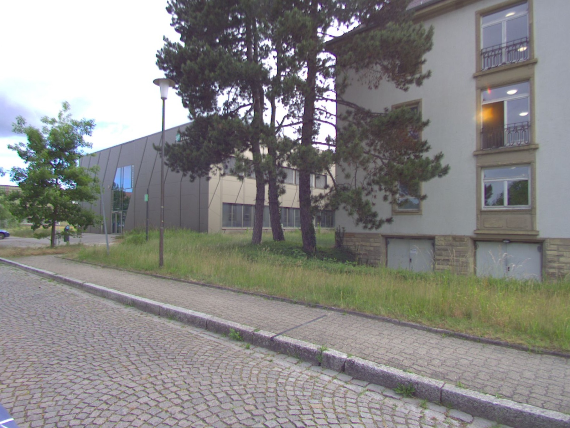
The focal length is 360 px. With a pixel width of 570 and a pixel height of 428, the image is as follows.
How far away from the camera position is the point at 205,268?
31.2 ft

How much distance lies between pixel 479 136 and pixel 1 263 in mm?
21155

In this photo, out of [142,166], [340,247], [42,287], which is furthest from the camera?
[142,166]

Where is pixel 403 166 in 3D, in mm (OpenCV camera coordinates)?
(4355, -1707, 13504)

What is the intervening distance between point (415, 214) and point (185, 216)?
19.5 metres

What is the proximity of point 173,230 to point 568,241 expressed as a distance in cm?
2358

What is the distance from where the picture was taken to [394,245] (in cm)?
1944

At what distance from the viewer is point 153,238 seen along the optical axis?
23.6 meters

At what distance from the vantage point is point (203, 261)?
10469 mm

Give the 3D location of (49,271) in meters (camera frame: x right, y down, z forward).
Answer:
(-7.33, 1.76, 10.56)

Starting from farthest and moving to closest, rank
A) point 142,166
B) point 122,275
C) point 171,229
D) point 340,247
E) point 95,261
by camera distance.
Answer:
point 142,166, point 171,229, point 340,247, point 95,261, point 122,275

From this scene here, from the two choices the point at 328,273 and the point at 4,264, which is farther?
the point at 4,264

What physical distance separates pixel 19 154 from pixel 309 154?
15.8m

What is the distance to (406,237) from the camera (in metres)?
18.7

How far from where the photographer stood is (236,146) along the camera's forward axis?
485 inches

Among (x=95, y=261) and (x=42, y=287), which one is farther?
(x=95, y=261)

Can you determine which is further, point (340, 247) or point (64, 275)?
point (340, 247)

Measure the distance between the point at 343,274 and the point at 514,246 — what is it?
1021 cm

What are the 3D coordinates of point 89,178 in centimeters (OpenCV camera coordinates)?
(-1111, -197, 1939)

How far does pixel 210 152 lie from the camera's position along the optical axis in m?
13.1

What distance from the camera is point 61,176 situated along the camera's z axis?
56.8 ft

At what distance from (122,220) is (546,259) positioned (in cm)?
3634

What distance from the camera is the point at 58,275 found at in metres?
9.96
